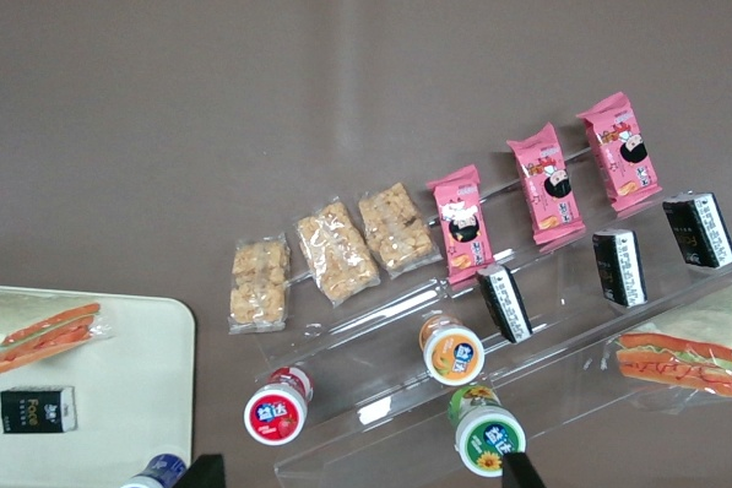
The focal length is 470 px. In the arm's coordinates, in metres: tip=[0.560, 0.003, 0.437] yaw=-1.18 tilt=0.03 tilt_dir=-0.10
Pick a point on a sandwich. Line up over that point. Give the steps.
Sandwich: pixel (712, 343)
Spot straight below the gripper: (386, 301)
Error right in the picture ≈ 0.260 m
Error up in the picture ≈ -0.011 m
Picture right, in the arm's axes = (cos(yaw), sin(yaw)) = (cos(-1.18), sin(-1.18)) = (0.381, -0.925)
Picture up, in the arm's axes = (-sin(yaw), cos(yaw)) = (0.925, 0.381)
Move = error right × picture right + error up × picture up = 0.260 × (0.381, -0.925) + (-0.011) × (0.925, 0.381) = (0.089, -0.245) m
New position = tip + move = (0.560, 0.003) + (0.089, -0.245) = (0.649, -0.242) m
Distance to move = √(0.089² + (-0.245)²) = 0.261 m
Already lined up (within 0.02 m)? 0.261 ≥ 0.02, so no
